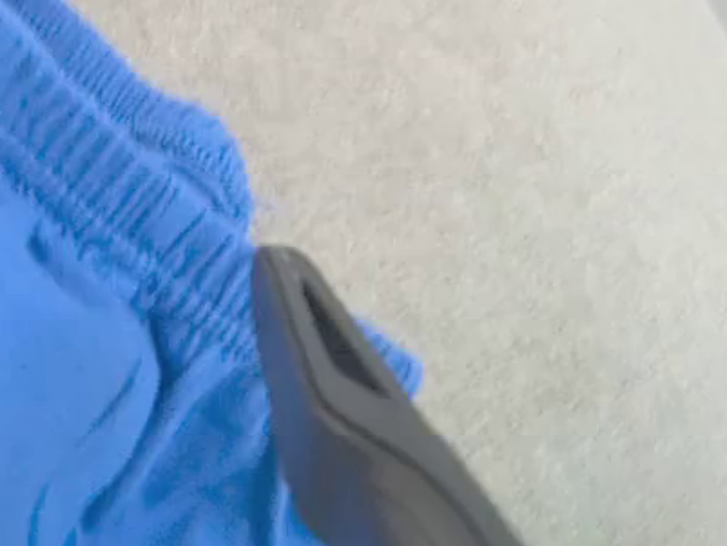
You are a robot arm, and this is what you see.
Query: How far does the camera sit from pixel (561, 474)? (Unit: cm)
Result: The camera is 32.6 centimetres from pixel (561, 474).
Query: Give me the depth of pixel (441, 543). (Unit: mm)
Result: It's about 78 millimetres away.
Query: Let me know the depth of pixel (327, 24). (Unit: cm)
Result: Roughly 30.8 centimetres.
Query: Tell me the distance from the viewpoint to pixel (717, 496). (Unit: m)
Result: Depth: 0.397 metres.
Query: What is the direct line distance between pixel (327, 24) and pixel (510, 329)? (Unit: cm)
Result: My estimate is 11.9 centimetres.
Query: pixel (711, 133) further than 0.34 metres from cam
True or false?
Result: true
